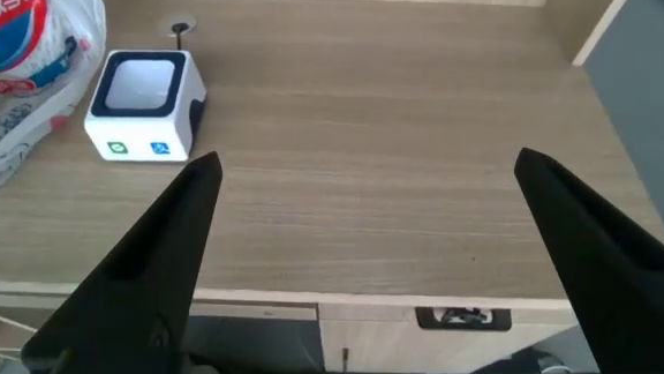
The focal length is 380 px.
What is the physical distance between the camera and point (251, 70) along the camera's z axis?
521 millimetres

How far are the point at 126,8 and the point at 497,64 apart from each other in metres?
0.582

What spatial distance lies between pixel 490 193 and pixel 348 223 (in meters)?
0.166

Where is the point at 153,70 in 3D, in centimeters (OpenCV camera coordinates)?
(-19.8, -12.9, 41.9)

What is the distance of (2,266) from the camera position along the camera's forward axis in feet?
1.179

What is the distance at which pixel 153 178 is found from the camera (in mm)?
419

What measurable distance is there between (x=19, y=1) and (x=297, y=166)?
390 mm

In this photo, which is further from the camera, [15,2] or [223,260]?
[15,2]

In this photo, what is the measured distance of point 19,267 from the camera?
0.359m

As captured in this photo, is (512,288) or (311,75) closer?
(512,288)

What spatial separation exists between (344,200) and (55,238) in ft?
0.958

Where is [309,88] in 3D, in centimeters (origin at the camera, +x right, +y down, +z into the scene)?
(-2.9, -13.3, 50.4)

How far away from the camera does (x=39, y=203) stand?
1.303 feet

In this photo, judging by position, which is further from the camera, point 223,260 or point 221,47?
point 221,47

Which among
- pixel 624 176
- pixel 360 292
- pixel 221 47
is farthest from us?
pixel 221 47

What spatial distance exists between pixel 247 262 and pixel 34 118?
28.4 centimetres

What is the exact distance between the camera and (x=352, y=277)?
363mm

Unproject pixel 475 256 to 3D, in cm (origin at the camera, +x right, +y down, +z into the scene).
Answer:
(14.5, 7.0, 37.9)

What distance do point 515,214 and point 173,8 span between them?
0.585 metres

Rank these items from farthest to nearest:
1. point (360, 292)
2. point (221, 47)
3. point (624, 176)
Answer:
point (221, 47) > point (624, 176) > point (360, 292)

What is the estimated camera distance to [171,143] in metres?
0.405

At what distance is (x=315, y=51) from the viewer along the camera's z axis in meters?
0.548

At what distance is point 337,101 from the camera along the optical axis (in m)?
0.491
